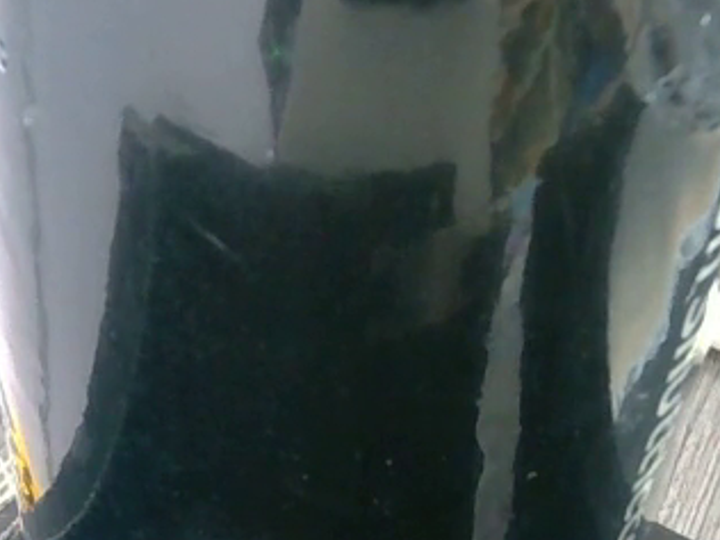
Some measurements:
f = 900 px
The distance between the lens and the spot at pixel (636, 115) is 5.7cm.
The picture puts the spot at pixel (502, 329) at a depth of 6.0cm.
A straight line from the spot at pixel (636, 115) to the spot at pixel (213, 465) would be 3.7cm long.
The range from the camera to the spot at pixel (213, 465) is 6.4cm.
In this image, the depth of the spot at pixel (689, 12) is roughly 5.5cm.
